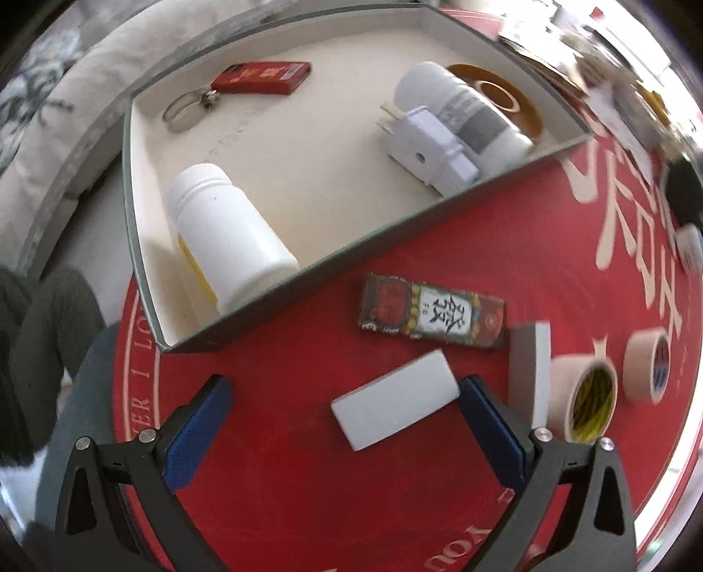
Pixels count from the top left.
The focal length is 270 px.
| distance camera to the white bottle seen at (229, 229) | 0.08 m |
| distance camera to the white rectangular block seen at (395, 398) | 0.10 m |
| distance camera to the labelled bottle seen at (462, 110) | 0.09 m |
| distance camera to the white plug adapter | 0.10 m |
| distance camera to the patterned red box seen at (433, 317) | 0.10 m |
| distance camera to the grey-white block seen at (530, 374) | 0.09 m |
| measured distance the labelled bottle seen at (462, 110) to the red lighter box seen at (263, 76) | 0.13 m |
